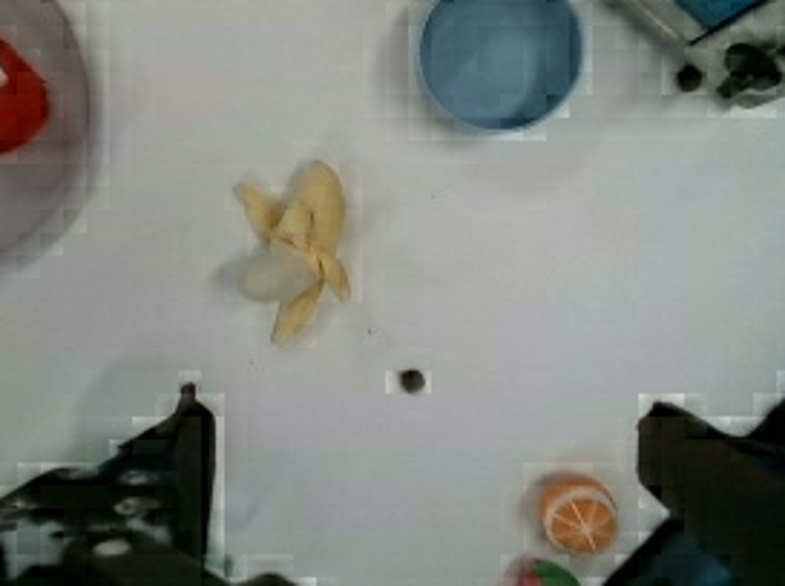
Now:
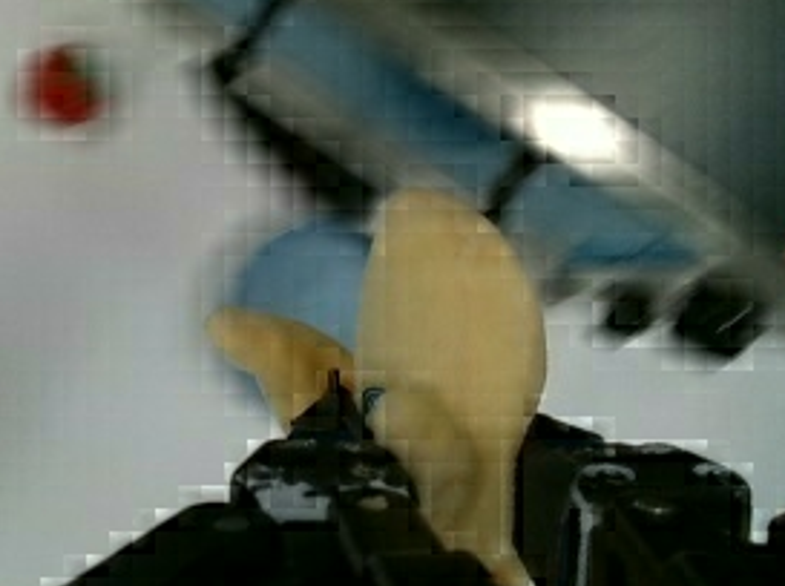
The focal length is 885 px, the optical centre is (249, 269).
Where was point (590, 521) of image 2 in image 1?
on the gripper
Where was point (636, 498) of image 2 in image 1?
on the gripper
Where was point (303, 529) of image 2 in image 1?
on the gripper
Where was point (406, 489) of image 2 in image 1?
on the gripper
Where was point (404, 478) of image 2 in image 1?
on the gripper
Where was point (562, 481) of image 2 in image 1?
on the gripper
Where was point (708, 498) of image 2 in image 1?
on the gripper
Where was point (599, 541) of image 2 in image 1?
on the gripper
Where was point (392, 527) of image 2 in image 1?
on the gripper
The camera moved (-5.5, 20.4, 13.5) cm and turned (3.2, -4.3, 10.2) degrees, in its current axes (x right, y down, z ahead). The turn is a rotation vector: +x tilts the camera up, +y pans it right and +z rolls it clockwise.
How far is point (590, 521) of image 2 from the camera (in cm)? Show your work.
Match in image 1: it moves with the camera, so can't triangulate
Estimated depth ≈ 12.6 cm
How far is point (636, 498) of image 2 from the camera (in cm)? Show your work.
Match in image 1: it moves with the camera, so can't triangulate
Estimated depth ≈ 11.9 cm
